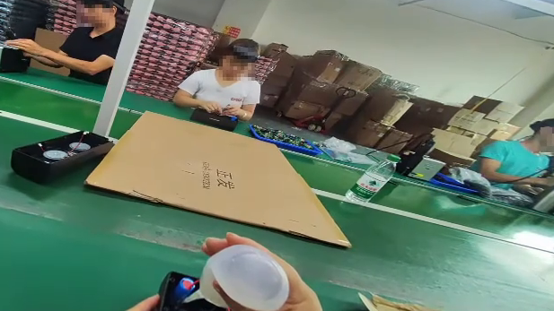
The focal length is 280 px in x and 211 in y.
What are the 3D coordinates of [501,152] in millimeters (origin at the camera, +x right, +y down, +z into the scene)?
(1517, -63, 2661)

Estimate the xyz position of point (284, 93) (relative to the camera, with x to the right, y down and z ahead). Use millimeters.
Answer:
(132, -1544, 5487)

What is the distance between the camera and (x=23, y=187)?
44.3 centimetres

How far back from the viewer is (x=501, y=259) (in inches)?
45.32

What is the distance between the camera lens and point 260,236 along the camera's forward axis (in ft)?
2.15

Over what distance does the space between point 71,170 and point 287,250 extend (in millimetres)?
514

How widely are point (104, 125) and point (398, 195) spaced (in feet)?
5.24

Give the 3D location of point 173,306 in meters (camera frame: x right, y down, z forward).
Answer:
(-0.127, 0.249, 0.357)

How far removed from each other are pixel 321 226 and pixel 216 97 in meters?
1.03

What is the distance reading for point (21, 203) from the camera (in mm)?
409

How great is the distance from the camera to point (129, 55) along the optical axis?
0.60m

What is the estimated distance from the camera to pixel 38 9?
257.3 centimetres

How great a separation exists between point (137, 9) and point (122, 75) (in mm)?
210

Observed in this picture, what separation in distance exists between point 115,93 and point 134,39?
19.2cm

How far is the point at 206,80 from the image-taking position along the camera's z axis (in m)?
1.43

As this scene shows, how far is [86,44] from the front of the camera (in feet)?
3.91

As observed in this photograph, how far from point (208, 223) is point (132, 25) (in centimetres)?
63.2

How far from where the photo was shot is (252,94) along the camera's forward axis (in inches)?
62.77
